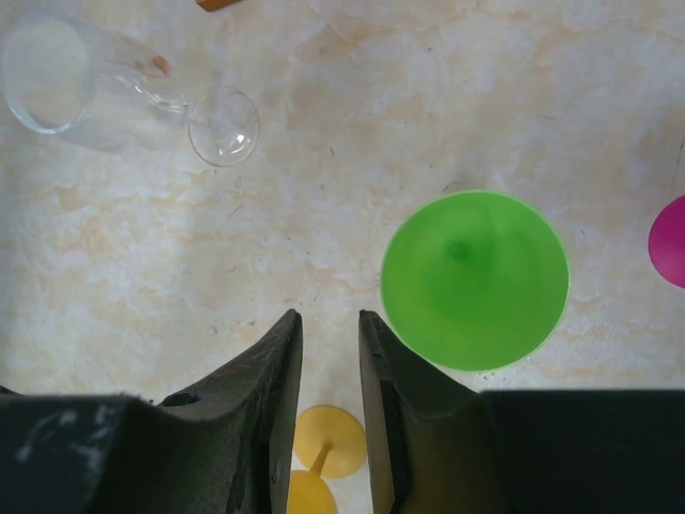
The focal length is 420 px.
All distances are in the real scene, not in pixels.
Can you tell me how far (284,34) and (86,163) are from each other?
23.5cm

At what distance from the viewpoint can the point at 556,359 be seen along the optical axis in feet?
1.127

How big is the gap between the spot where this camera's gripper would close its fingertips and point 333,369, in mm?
253

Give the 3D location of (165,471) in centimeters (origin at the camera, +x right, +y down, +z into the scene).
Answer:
(-1.7, 2.0, 3.9)

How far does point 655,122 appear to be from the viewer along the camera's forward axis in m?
0.303

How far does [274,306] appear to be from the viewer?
39.2 cm

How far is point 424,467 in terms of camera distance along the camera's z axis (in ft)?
0.187

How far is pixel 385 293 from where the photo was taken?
196 mm

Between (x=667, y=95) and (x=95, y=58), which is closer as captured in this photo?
(x=95, y=58)

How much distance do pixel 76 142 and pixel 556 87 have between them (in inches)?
12.84

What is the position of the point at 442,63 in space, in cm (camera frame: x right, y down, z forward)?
(7.9, -15.5, 32.8)

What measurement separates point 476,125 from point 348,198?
4.66 inches

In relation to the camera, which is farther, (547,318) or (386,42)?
(386,42)

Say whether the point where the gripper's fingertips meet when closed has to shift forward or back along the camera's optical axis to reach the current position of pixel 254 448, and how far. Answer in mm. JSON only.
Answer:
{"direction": "back", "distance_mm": 84}

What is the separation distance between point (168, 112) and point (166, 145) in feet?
0.352

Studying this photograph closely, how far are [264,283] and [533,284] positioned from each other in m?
0.256

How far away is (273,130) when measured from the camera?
36.6 centimetres

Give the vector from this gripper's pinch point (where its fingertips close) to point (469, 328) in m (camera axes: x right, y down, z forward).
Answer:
(0.065, 0.013, 0.054)

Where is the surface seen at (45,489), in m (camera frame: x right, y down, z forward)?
(-0.021, 0.016, 0.030)

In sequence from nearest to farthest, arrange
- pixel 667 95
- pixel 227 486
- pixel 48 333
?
pixel 227 486 < pixel 667 95 < pixel 48 333

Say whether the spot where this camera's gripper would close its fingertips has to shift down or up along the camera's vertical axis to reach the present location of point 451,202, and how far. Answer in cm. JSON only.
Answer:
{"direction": "up", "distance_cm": 4.6}

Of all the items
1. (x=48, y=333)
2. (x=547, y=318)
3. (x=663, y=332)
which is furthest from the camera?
(x=48, y=333)

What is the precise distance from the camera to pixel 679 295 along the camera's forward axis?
0.317 metres

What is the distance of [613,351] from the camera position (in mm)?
333

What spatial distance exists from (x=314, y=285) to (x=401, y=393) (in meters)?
0.306

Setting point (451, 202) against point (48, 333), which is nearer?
point (451, 202)

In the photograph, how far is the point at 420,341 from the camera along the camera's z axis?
0.655 ft
